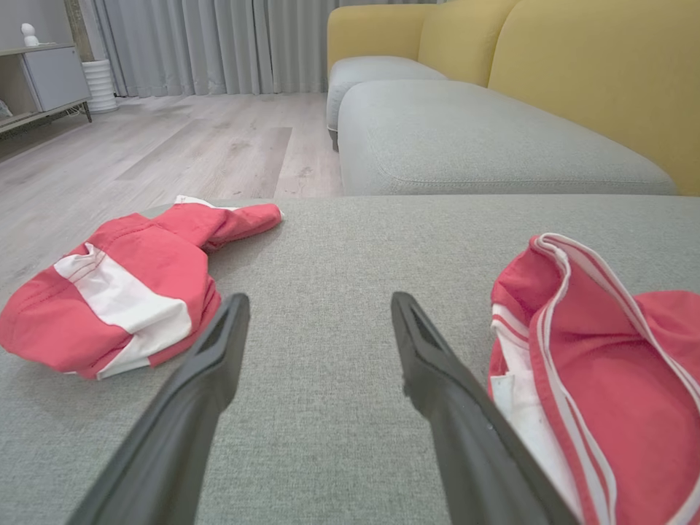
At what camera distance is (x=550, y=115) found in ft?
3.10

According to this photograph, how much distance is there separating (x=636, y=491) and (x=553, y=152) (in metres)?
0.66

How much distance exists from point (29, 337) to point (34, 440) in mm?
60

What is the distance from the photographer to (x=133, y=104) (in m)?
3.02

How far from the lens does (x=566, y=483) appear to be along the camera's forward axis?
148 mm

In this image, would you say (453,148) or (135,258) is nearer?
(135,258)

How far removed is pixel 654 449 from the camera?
15.9 centimetres

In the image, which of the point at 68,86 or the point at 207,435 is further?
the point at 68,86

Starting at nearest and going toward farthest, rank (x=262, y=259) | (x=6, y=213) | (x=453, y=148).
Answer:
(x=262, y=259)
(x=453, y=148)
(x=6, y=213)

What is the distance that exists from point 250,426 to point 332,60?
3107 mm

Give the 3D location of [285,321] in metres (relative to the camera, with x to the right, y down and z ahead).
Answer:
(-0.046, 0.042, 0.249)

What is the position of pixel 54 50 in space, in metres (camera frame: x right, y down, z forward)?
(-1.827, -1.323, 2.035)

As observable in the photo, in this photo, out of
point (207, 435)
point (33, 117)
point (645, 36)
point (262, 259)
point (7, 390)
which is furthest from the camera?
point (33, 117)

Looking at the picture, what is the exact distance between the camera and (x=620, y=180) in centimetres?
64.6

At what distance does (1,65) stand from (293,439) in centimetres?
280.0

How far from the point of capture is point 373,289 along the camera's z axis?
278 millimetres

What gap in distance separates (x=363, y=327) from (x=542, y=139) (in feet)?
2.18

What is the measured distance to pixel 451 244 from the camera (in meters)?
0.34

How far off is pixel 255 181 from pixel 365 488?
58.01 inches

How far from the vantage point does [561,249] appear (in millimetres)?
196

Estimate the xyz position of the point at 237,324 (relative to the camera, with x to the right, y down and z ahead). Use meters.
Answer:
(-0.029, 0.016, 0.088)

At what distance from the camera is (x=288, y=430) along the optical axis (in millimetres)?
185

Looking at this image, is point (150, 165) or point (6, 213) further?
point (150, 165)
